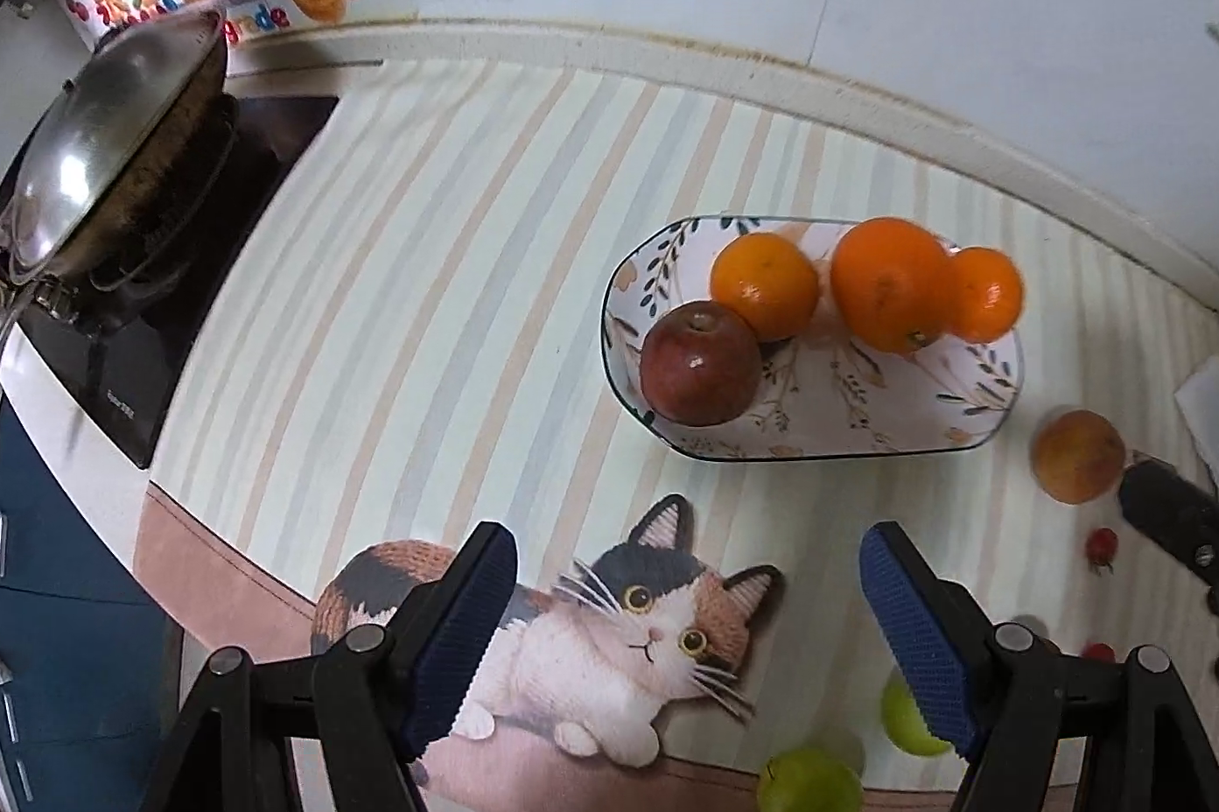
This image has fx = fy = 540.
Which one is closer up, the dark red apple at column 698, row 370 or the floral plate?
Answer:
dark red apple
Grasp planning: width of the dark red apple at column 698, row 370, in cm? Just the number.
Answer:
6.0
What distance separates the small brownish round fruit at column 1077, row 453 from the camera, in cm? Just the number.
Answer:
27.3
